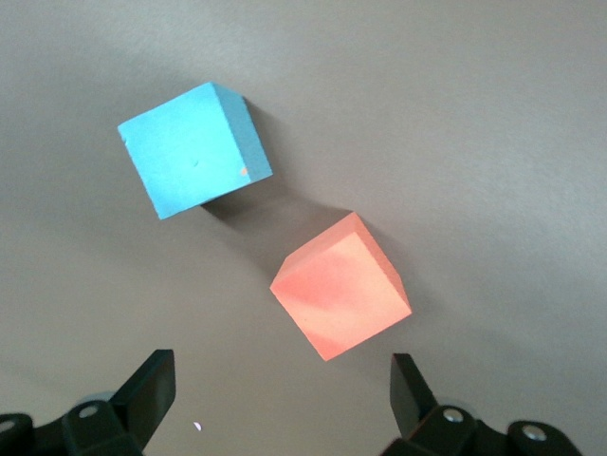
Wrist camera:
Does pixel (59, 138) or pixel (64, 423) sit farther from the camera? Answer in a sentence.
Answer: Between pixel (59, 138) and pixel (64, 423), the greater distance from the camera belongs to pixel (59, 138).
Estimate the distance from the camera to pixel (465, 160). Give it in centimeters. Answer in a sentence.
Answer: The range from the camera to pixel (465, 160) is 24.4 cm.
Is pixel (461, 108) more distant from the camera than 50 cm? Reply YES or NO.
Answer: NO
